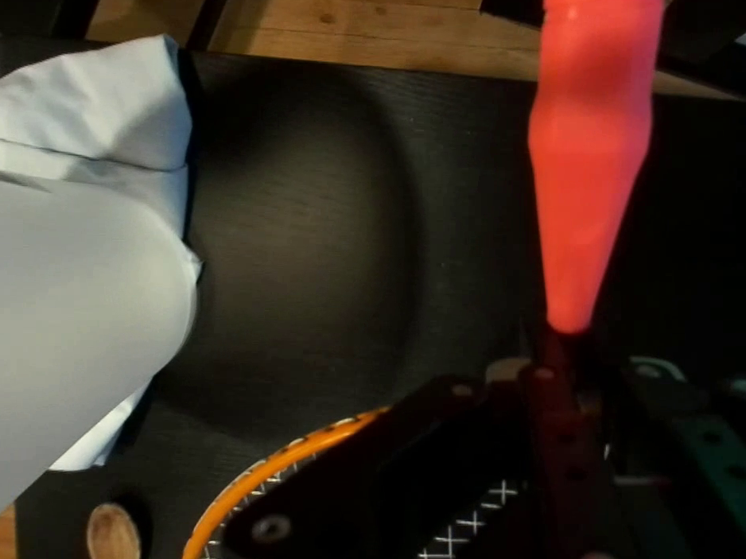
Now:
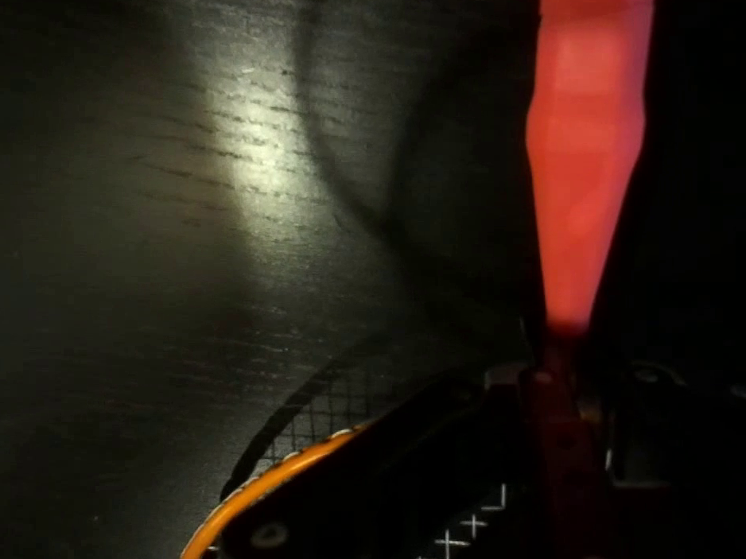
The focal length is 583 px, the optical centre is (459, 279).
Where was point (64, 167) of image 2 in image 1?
[347, 193]
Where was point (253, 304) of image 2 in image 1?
[425, 255]
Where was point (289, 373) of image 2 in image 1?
[440, 289]
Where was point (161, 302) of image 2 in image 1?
[382, 255]
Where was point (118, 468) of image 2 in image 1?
[351, 342]
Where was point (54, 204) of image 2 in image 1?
[340, 210]
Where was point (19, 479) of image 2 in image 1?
[300, 349]
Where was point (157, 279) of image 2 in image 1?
[382, 243]
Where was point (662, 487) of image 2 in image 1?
on the gripper
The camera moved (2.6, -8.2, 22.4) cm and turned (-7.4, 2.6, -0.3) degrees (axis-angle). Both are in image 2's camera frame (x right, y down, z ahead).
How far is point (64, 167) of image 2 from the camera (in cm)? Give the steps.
Match in image 1: (347, 193)
Lens distortion: small
Corrected for the turn = (347, 193) rotated by (7.4, -2.6, 0.3) degrees = (316, 112)
Disparity in x = 316 - 64 = 252 px
Pixels from centre = 316 - 459 = -143 px
Depth = (focal length * move right - pixels from centre * move ahead) / disparity = (583 * 2.6 - (-143) * 22.4) / 252 = (1515.8 - (-3203.2)) / 252 = 4719 / 252 = 18.7 cm
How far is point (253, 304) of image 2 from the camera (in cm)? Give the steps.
Match in image 1: (425, 255)
Lens distortion: small
Corrected for the turn = (425, 255) rotated by (7.4, -2.6, 0.3) degrees = (398, 178)
Disparity in x = 398 - 253 = 145 px
Pixels from centre = 398 - 459 = -61 px
Depth = (focal length * move right - pixels from centre * move ahead) / disparity = (583 * 2.6 - (-61) * 22.4) / 145 = (1515.8 - (-1366.4)) / 145 = 2882.2 / 145 = 19.9 cm
